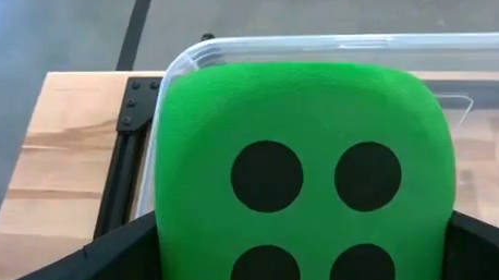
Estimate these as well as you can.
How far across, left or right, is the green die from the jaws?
0.003 m to the left
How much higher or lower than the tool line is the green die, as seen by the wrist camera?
0.016 m up
